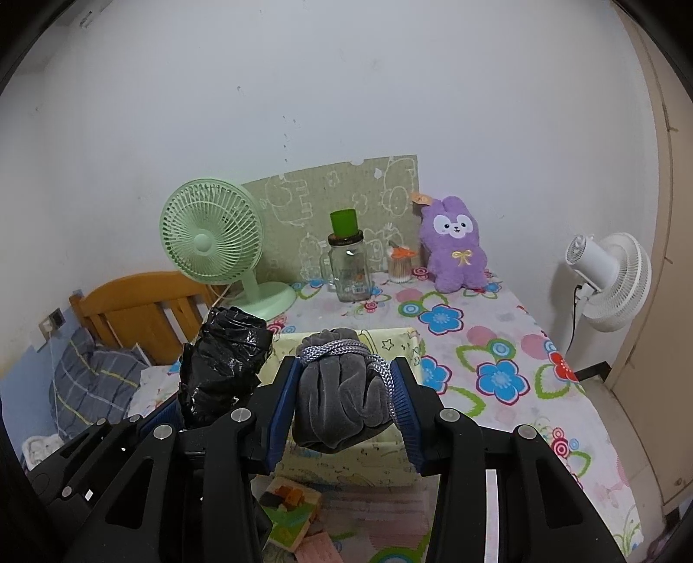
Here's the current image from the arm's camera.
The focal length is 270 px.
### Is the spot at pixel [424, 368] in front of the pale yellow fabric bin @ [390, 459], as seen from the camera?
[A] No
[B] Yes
A

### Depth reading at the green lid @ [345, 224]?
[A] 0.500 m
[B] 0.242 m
A

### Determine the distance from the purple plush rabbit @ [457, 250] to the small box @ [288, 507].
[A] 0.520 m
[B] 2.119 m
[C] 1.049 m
A

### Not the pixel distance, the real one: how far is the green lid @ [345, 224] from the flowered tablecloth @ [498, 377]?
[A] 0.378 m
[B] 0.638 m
A

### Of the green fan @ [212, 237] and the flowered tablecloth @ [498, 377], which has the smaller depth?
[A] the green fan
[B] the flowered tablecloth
B

